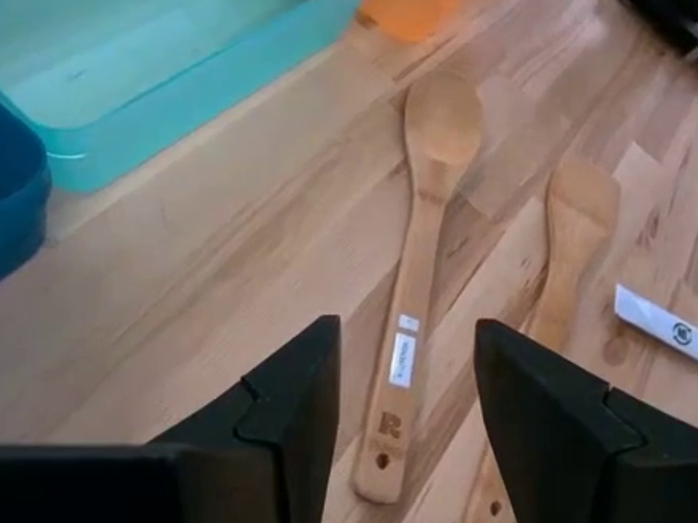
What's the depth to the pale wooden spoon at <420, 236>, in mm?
326 mm.
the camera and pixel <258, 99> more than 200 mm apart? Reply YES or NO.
YES
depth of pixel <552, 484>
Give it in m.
Around 0.070 m.
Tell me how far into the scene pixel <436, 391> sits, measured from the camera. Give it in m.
It's 0.293 m away.
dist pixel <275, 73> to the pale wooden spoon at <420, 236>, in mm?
144 mm or so.
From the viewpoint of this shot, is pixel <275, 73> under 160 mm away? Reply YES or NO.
NO
